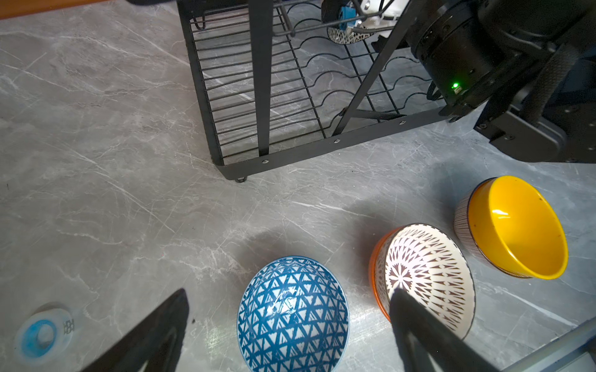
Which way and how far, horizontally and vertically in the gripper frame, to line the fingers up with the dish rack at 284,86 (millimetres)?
Left by 12 mm / up by 65 mm
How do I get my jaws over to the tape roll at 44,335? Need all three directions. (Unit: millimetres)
Left by 280 mm / down by 163 mm / forward by 74 mm
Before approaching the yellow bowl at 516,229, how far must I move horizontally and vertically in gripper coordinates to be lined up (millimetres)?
Right by 297 mm / down by 88 mm
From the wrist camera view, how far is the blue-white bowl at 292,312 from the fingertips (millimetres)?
Approx. 190 mm
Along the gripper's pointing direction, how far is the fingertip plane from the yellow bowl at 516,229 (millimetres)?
Approx. 157 mm
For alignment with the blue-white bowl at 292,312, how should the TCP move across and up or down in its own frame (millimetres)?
Right by 1 mm / down by 161 mm
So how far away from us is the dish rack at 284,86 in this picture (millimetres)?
Approx. 347 mm
